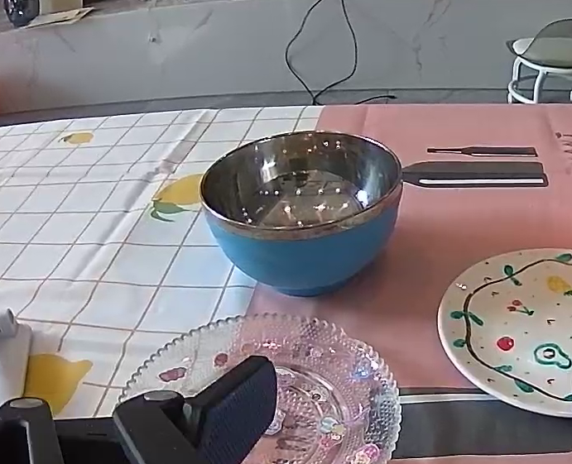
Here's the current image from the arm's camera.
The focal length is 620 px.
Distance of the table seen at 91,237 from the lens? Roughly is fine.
I'd say 48 cm.

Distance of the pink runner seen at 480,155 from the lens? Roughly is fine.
I'd say 52 cm.

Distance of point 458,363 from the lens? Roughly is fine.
I'd say 30 cm.

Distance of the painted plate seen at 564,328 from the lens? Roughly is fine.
I'd say 32 cm.

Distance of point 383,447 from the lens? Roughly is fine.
I'd say 27 cm.

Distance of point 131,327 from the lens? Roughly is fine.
I'd say 39 cm.

